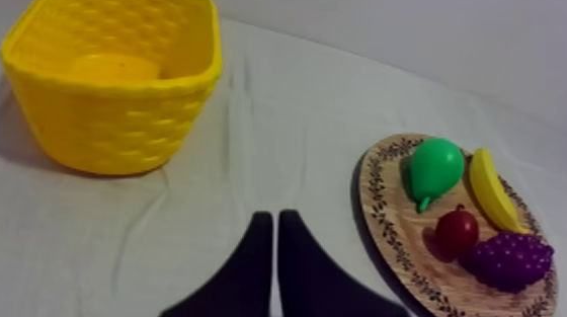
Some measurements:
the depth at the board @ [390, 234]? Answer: Looks like 39.4 centimetres.
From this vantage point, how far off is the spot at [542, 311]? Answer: I'd estimate 37.2 centimetres.
